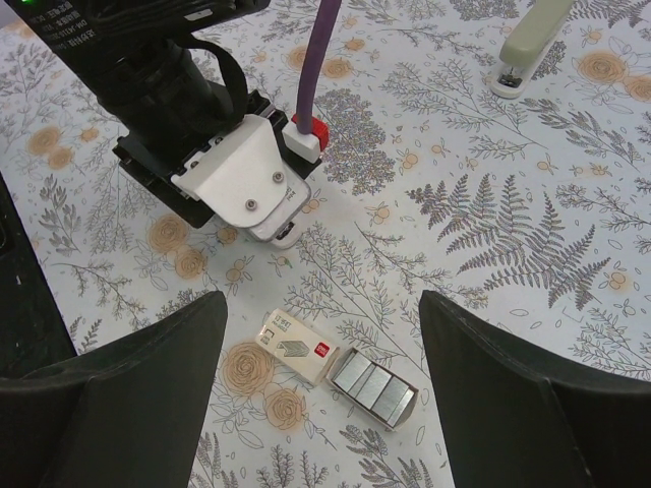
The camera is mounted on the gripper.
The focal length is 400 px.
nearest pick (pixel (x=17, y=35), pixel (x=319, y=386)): Pixel (x=319, y=386).
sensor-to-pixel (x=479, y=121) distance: 36.0 centimetres.
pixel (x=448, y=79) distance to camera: 38.7 centimetres.
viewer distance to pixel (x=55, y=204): 39.6 centimetres.
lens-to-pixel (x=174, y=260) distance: 34.7 centimetres.
